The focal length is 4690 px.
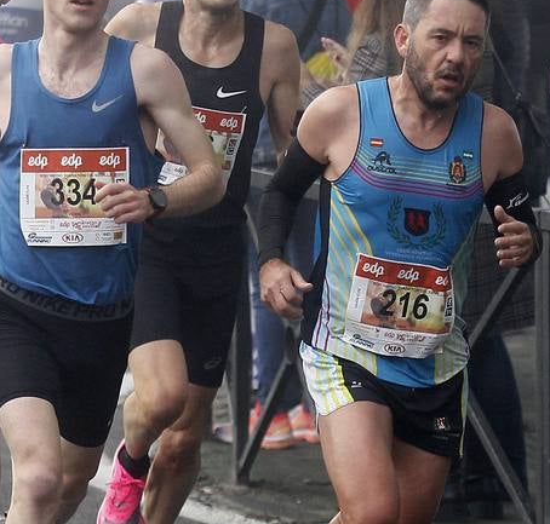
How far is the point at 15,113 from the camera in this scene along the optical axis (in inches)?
460

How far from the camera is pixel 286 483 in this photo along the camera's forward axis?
679 inches

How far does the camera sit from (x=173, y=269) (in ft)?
44.4

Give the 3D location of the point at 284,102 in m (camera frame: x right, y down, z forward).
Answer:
(0.03, -0.47, 13.83)

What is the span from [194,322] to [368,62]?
2.35m

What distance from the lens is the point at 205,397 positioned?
13.7 metres

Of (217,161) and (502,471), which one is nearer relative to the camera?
(217,161)

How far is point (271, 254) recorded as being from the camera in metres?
11.4

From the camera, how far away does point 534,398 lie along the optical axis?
20510 millimetres

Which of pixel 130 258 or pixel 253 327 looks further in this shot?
pixel 253 327

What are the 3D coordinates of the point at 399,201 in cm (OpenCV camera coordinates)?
(29, -14, 1096)

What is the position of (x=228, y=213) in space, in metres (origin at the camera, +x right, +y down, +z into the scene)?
(-0.14, -0.14, 13.69)

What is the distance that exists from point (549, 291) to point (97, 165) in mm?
3222

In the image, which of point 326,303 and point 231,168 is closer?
point 326,303

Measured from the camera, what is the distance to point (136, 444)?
1343 centimetres

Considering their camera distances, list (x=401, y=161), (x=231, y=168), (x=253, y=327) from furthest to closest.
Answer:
(x=253, y=327) > (x=231, y=168) > (x=401, y=161)

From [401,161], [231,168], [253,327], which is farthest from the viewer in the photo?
[253,327]

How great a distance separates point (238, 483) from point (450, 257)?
6.19 meters

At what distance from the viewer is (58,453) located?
11200 mm

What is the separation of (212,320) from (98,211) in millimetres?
2157

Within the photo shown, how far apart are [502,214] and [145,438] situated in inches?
90.6

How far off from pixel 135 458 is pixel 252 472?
4.13 metres

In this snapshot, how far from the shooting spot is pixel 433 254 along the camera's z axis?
11.0m
